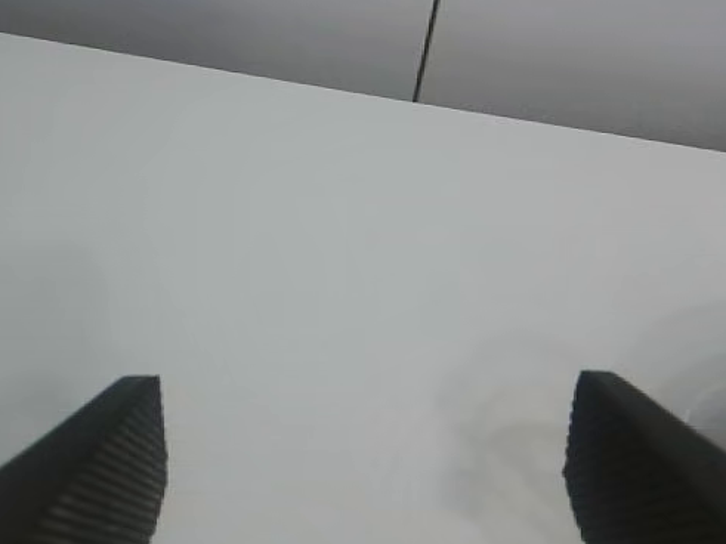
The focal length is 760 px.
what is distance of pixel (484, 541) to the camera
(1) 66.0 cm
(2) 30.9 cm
(2) 30.9 cm
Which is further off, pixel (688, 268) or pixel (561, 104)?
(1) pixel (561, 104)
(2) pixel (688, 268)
(1) pixel (561, 104)
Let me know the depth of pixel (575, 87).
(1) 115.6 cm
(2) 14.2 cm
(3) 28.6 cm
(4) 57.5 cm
(4) 57.5 cm
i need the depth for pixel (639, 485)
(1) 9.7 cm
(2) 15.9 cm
(1) 9.7 cm
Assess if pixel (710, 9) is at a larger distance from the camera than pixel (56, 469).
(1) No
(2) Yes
(2) Yes
